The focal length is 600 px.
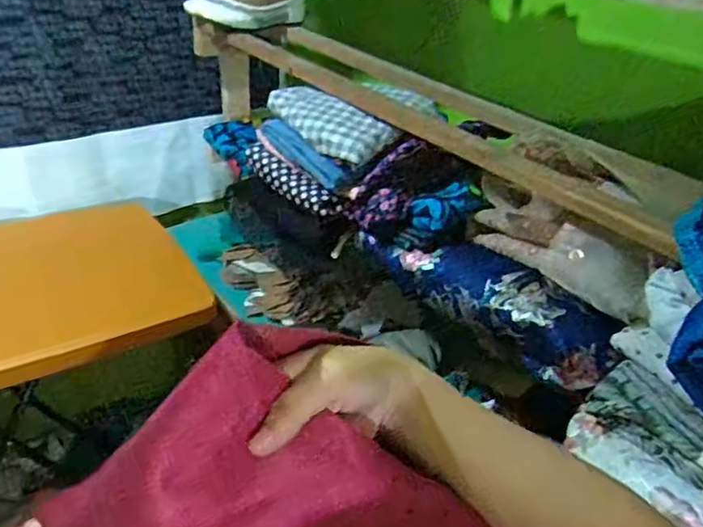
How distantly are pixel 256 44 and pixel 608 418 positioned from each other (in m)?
0.846

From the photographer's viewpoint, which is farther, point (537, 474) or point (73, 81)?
point (73, 81)

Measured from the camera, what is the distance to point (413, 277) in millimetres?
863

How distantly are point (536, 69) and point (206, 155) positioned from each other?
0.783 m

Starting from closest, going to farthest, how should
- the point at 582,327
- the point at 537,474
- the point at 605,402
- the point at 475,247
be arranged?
the point at 537,474 → the point at 605,402 → the point at 582,327 → the point at 475,247

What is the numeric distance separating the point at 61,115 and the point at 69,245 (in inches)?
11.61

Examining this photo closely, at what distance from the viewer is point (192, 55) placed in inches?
52.87

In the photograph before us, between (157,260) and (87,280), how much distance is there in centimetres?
13.0

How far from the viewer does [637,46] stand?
0.959 m

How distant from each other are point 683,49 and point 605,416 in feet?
1.845

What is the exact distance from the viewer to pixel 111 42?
4.091ft

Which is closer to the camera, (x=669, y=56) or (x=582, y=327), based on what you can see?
(x=582, y=327)

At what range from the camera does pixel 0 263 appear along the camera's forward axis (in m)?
1.105

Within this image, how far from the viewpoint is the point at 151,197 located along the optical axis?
1.487 metres

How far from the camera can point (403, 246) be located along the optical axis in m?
0.883

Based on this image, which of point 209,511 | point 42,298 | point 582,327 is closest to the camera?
point 209,511

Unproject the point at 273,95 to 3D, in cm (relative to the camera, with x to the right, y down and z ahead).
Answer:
(-13.1, -28.0, 100.2)

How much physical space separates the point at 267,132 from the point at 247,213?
0.619 ft

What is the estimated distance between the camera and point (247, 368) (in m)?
0.293

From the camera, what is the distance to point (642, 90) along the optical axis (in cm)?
101.7

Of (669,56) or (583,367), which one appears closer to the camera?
(583,367)

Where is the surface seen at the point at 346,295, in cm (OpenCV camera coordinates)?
(-1.0, 6.3, 119.9)

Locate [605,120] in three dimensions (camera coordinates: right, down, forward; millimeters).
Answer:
(493, -279, 1161)
